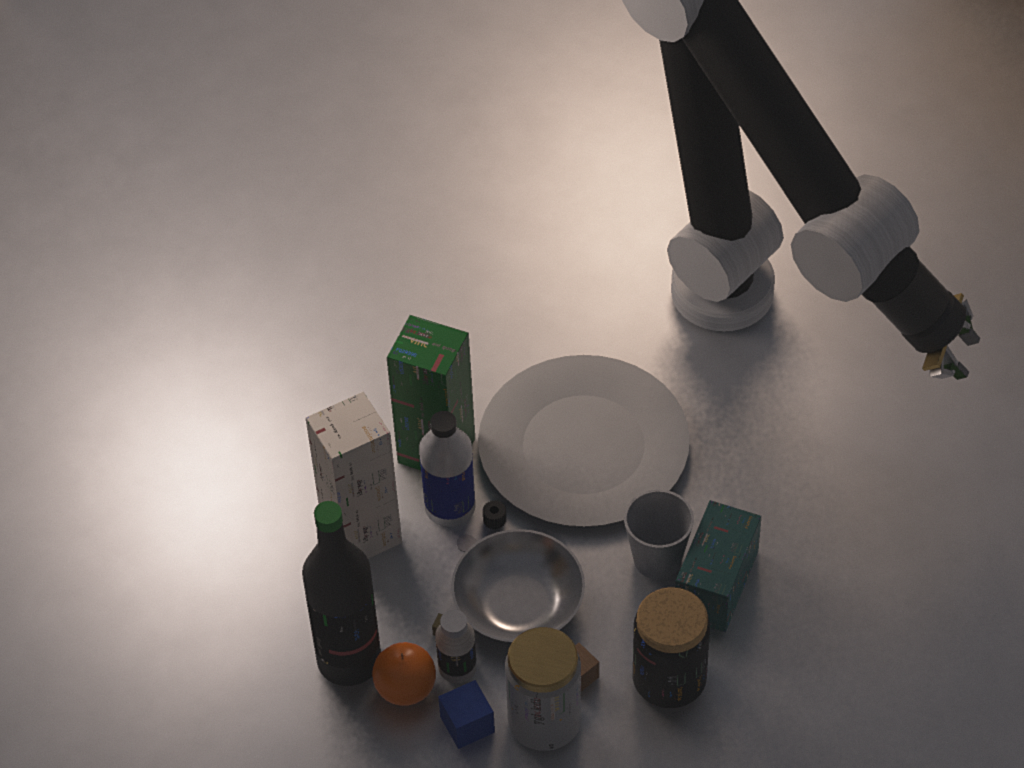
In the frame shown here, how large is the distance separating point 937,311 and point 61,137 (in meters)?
1.258

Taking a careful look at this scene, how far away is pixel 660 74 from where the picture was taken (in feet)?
11.680

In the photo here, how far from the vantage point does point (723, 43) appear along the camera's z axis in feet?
9.563

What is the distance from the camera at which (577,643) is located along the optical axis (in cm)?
297.2

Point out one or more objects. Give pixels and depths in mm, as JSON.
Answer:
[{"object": "block", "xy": [466, 714], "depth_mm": 2906}, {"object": "bowl", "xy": [517, 584], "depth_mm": 3059}]

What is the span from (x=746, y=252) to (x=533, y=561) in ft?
1.564

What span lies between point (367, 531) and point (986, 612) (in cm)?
73.2

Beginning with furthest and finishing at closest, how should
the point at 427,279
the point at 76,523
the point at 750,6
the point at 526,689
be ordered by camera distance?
the point at 750,6
the point at 427,279
the point at 76,523
the point at 526,689

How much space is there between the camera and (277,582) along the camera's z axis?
307.4 centimetres

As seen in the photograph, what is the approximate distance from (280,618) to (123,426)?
0.354 meters

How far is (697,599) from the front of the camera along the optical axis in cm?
288.6

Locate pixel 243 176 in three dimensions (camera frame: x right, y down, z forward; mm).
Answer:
(-360, -278, 3466)

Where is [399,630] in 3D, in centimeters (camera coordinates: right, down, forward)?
(-13.2, 28.9, 303.0)

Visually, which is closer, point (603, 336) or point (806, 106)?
point (806, 106)

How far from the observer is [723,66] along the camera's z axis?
2920 millimetres

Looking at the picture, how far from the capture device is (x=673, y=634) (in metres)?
2.860

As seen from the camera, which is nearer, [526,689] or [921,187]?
[526,689]

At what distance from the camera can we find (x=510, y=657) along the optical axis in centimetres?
283.8
